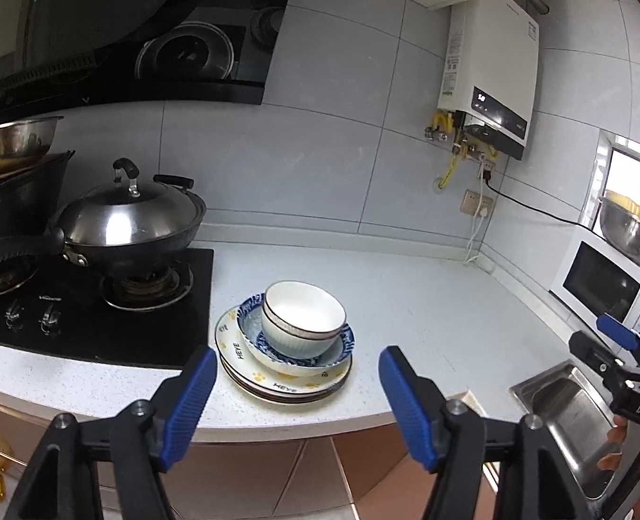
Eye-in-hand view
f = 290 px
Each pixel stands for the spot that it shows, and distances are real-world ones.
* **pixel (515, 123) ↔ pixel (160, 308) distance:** 109.6 cm
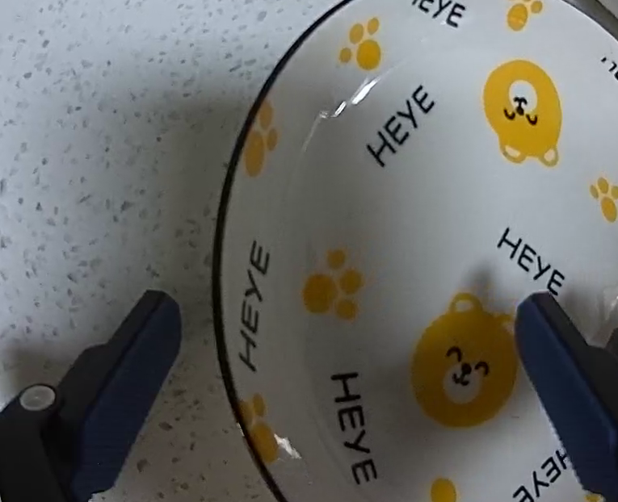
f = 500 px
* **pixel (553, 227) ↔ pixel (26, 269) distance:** 16.0 cm
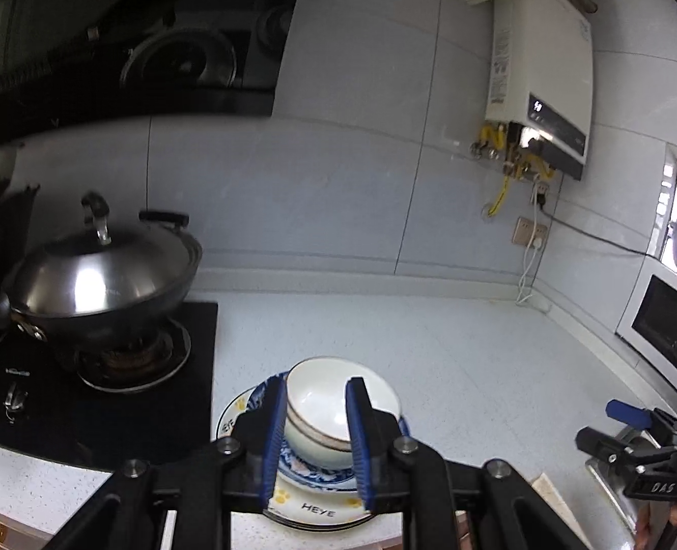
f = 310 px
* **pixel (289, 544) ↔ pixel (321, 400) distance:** 15.7 cm
